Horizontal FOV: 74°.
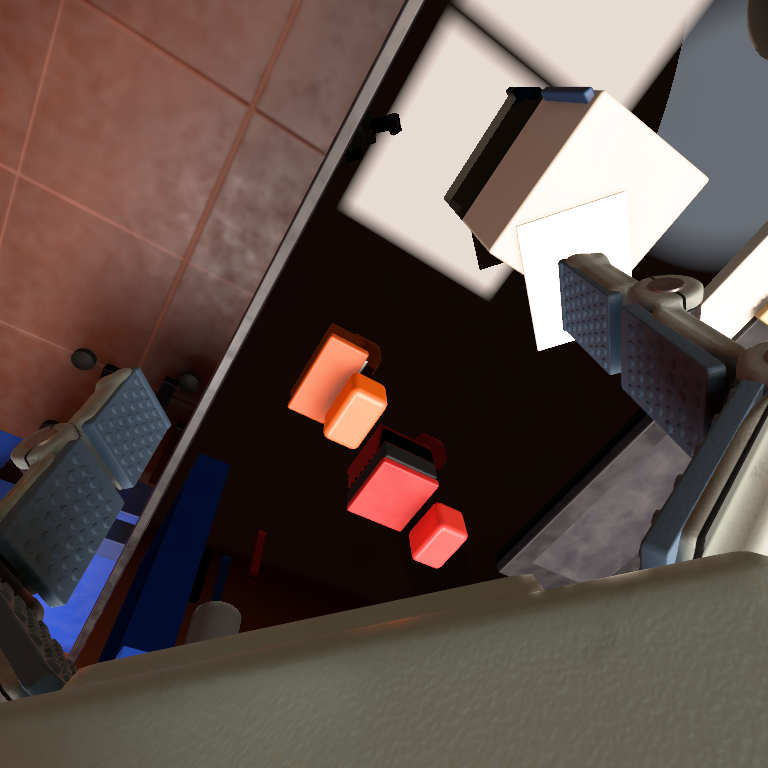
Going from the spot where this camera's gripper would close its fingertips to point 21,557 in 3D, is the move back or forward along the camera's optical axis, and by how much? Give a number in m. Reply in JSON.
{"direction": "back", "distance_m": 0.061}

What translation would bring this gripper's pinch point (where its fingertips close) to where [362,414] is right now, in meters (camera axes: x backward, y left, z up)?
(-0.386, 0.013, -0.046)

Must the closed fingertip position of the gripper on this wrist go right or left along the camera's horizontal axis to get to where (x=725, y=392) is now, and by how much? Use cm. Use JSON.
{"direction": "right", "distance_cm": 8.0}

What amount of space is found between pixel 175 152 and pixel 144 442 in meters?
1.227

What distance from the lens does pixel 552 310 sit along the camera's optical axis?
1.493 feet

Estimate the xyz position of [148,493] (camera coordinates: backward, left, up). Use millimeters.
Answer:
(-1060, 489, -228)

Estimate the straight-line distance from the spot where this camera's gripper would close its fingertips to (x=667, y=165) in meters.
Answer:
0.366

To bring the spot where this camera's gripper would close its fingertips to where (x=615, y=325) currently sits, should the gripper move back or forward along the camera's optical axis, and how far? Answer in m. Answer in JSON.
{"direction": "back", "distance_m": 0.036}

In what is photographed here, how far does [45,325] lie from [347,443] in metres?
1.196

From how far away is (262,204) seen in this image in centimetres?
124.7

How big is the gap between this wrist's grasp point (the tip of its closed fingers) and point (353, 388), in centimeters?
37.8

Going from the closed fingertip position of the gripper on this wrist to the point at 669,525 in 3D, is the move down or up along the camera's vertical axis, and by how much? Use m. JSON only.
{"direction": "down", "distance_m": 0.031}

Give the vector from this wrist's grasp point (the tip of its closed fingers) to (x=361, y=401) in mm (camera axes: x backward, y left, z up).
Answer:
(-378, 14, -31)

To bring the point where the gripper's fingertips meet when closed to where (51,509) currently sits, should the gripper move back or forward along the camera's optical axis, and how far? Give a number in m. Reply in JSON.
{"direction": "back", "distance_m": 0.051}

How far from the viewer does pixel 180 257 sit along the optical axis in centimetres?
129.9

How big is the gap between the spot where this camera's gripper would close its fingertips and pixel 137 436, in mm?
73

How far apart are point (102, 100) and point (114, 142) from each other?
0.084m

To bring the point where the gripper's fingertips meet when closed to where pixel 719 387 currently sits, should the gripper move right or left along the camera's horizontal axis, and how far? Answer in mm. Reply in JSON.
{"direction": "right", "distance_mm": 74}

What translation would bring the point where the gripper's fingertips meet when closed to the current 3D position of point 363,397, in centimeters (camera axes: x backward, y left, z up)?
(-37.6, 1.1, -2.7)

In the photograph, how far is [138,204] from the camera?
123.0cm
